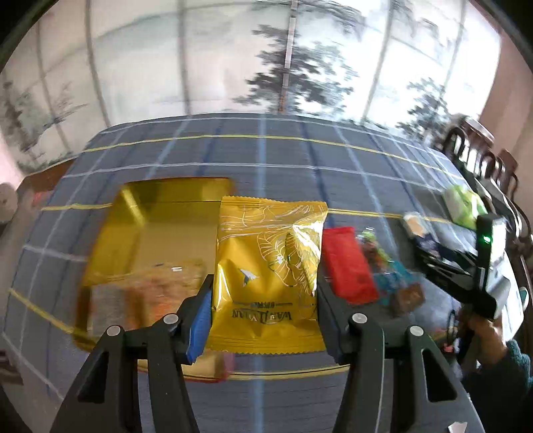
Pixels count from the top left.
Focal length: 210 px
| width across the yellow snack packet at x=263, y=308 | 0.053 m |
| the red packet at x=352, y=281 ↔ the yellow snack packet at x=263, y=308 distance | 0.165 m |
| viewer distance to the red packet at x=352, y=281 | 0.223 m |
